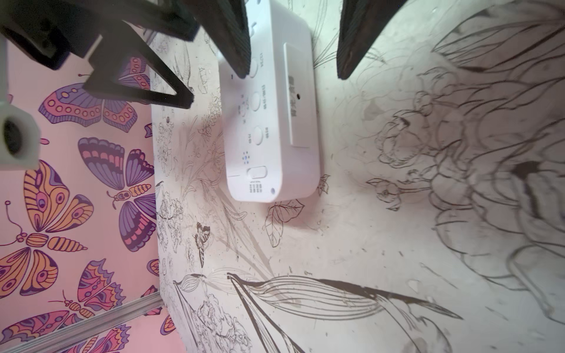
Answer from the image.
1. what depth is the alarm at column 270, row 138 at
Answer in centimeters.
The camera is 13.2 cm from the alarm at column 270, row 138.
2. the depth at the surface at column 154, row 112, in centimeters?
Its depth is about 55.4 cm.
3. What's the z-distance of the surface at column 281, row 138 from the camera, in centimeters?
Looks like 12.7 cm.
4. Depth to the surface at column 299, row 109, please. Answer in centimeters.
Around 13.7 cm.
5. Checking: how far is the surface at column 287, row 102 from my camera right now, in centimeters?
It's roughly 13.0 cm from the lens.
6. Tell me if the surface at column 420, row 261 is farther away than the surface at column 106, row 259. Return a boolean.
false
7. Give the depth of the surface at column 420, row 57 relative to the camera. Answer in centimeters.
I'd say 11.1 cm.
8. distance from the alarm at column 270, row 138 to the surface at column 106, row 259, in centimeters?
Estimated: 72.7 cm.
